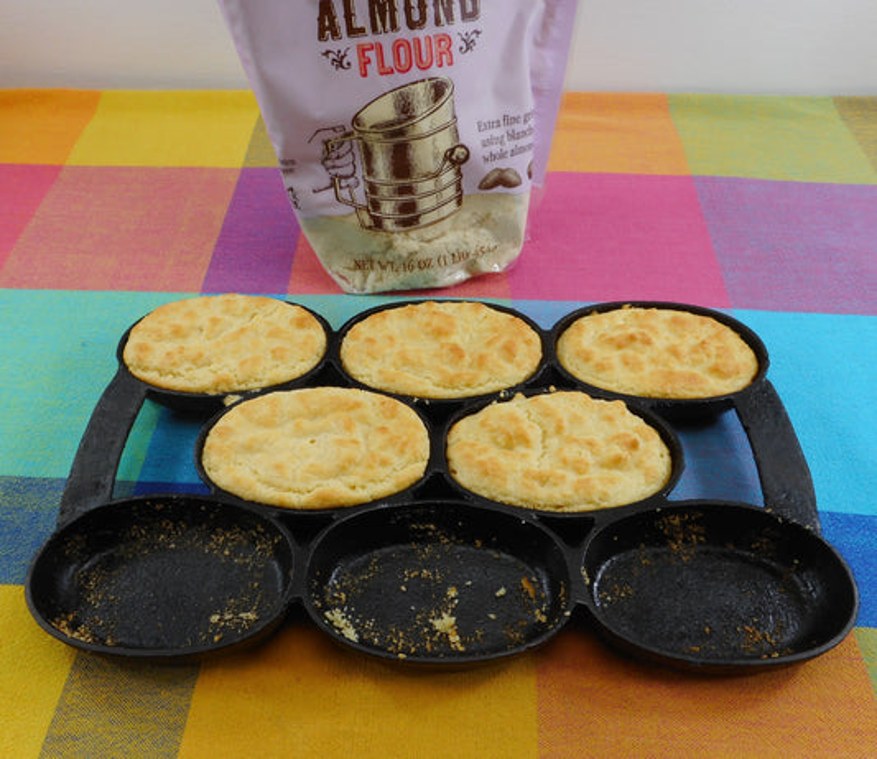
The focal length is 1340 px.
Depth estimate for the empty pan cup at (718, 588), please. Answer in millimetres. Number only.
518
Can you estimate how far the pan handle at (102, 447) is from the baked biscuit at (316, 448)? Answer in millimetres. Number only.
91
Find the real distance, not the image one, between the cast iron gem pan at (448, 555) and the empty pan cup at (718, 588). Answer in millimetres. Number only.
106
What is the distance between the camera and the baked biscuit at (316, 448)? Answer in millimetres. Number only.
554
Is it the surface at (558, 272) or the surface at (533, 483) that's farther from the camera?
surface at (558, 272)
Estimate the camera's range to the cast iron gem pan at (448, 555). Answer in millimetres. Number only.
532
